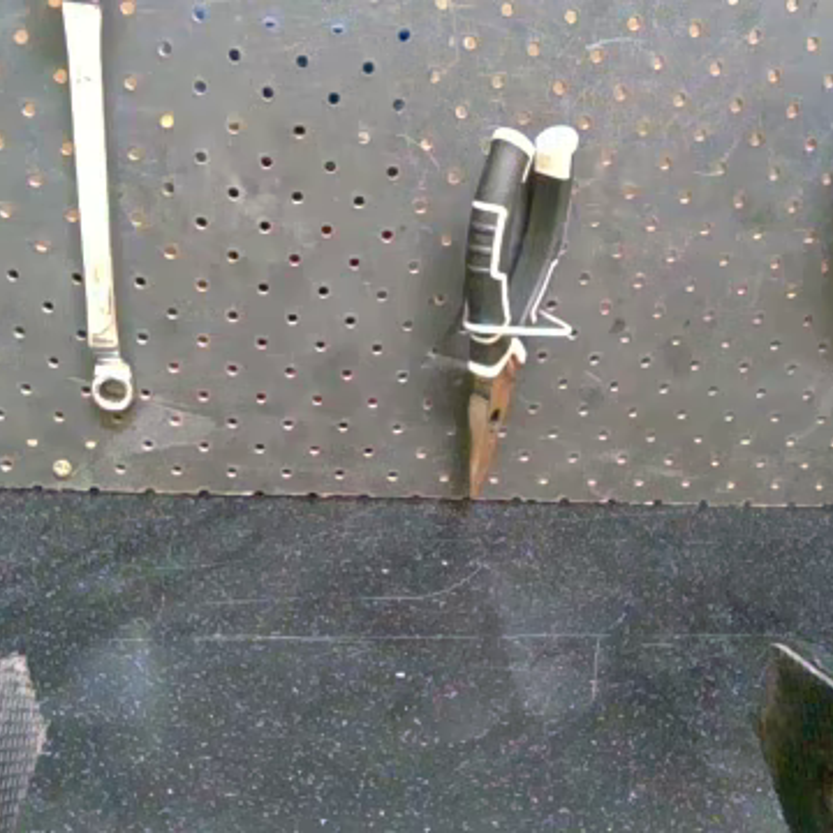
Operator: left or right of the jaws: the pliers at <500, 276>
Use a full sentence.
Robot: Compared with the jaws, the pliers at <500, 276> is off to the right.
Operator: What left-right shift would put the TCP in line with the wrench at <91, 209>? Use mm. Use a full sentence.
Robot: For the fingers to line up with the wrench at <91, 209>, the hand should shift 131 millimetres left.
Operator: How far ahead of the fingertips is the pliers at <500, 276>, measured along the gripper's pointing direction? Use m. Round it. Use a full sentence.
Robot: Measured along the approach axis, the fingertips are short of the pliers at <500, 276> by 0.23 metres.
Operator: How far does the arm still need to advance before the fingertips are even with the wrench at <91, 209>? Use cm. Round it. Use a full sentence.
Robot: Moving straight along its axis, the tool tip reaches the level of the wrench at <91, 209> after 23 centimetres.
